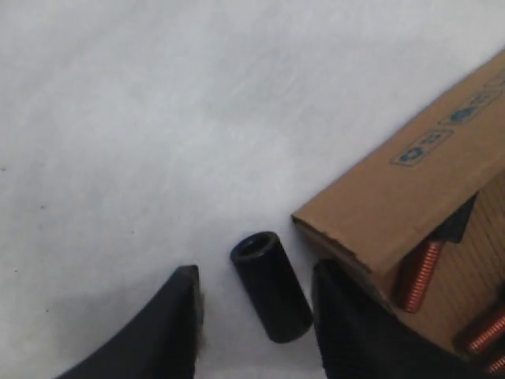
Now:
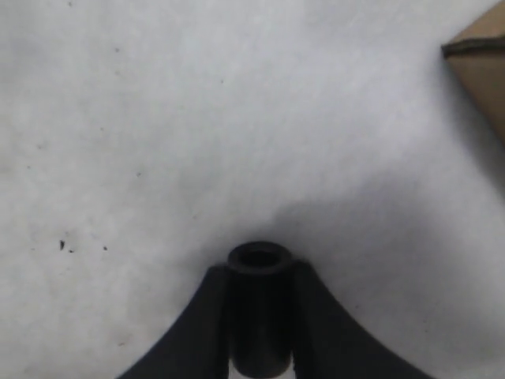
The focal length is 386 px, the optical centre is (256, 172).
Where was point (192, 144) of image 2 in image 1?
[99, 271]
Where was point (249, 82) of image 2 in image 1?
[154, 223]
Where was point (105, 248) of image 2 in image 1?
out of view
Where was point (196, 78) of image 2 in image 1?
[109, 220]
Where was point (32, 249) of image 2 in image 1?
out of view
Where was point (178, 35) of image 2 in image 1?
[98, 187]
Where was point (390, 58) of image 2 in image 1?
[257, 209]
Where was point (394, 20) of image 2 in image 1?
[260, 185]
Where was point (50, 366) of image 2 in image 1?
out of view
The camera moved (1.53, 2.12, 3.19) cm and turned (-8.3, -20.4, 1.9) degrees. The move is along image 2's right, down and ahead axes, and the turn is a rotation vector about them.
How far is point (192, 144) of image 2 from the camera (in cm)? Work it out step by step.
In image 1: (99, 271)
Lens distortion: small
With the camera's turn undone = (99, 271) rotated by (8.3, 20.4, -1.9) degrees = (249, 210)
Parallax in y = 210 - 144 = 66 px
Pixels from centre = 210 - 172 = 38 px
Depth = (focal length * move down - pixels from centre * move ahead) / parallax = (386 * 2.12 - 38 * 3.19) / 66 = (818.32 - 121.22) / 66 = 697.1 / 66 = 10.6 cm
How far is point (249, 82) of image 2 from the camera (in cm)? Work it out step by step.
In image 1: (154, 223)
Lens distortion: small
With the camera's turn undone = (154, 223) rotated by (8.3, 20.4, -1.9) degrees = (295, 167)
Parallax in y = 167 - 82 = 85 px
Pixels from centre = 167 - 172 = -5 px
Depth = (focal length * move down - pixels from centre * move ahead) / parallax = (386 * 2.12 - (-5) * 3.19) / 85 = (818.32 - (-15.95)) / 85 = 834.27 / 85 = 9.8 cm
